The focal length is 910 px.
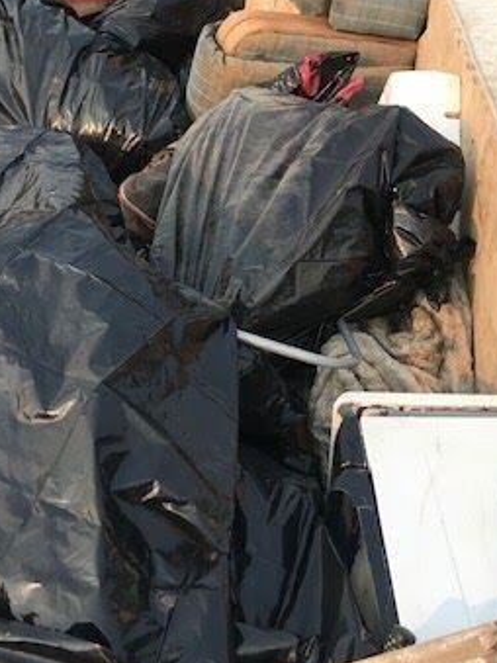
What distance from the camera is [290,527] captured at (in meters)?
1.82

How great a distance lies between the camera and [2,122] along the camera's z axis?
3387mm

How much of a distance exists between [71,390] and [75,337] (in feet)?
0.36

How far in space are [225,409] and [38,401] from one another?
1.21 ft

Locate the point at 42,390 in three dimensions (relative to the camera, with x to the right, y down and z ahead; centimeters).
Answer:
(-36, 10, 158)

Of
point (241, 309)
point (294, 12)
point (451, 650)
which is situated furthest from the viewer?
point (294, 12)

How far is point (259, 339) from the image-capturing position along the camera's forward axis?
211 centimetres

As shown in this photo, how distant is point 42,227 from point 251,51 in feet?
4.73

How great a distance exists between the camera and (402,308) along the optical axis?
2.42m

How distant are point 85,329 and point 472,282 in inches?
44.2

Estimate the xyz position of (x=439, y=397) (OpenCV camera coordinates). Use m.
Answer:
(0.39, 0.13, 1.92)

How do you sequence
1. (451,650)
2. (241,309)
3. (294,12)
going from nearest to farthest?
(451,650), (241,309), (294,12)

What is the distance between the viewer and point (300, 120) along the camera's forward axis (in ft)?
7.95

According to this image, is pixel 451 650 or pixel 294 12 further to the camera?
pixel 294 12

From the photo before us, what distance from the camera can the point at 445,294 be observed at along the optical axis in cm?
241

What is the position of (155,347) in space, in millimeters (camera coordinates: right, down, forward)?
(-172, 27, 1692)

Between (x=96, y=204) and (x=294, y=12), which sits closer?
(x=96, y=204)

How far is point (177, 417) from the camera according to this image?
1.66m

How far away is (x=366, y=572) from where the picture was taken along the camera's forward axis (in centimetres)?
171

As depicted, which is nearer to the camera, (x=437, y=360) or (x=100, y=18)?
(x=437, y=360)

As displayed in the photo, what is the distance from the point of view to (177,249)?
2470 millimetres

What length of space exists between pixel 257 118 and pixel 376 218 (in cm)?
47

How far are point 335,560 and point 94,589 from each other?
53cm
